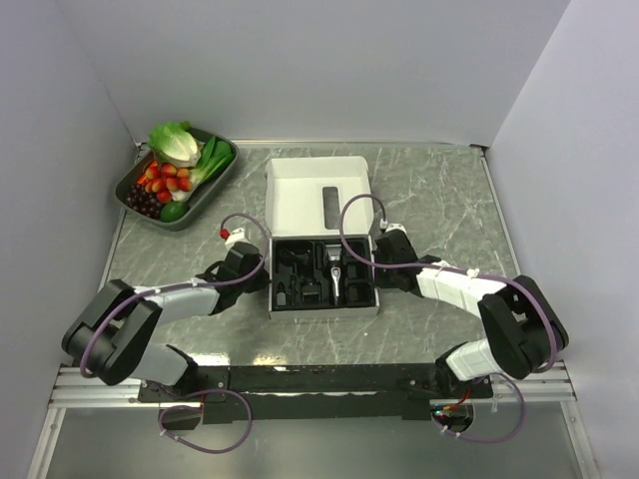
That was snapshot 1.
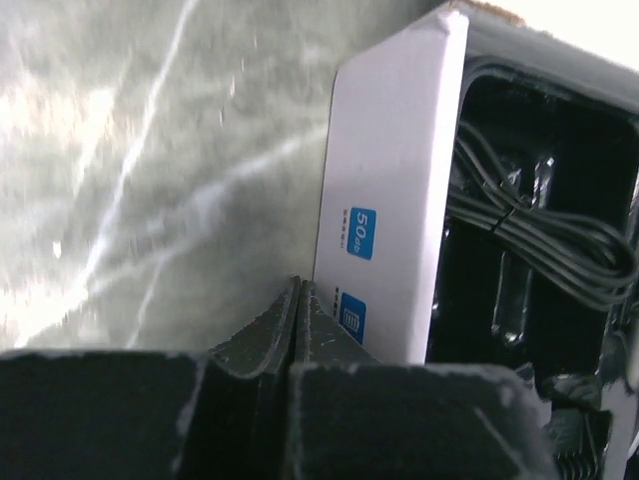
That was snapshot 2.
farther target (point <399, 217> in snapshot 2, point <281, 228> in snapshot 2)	Point <281, 228> in snapshot 2
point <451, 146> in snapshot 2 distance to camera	9.8cm
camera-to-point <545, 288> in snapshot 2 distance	16.2cm
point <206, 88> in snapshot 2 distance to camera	13.0cm
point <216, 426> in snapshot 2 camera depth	4.1cm
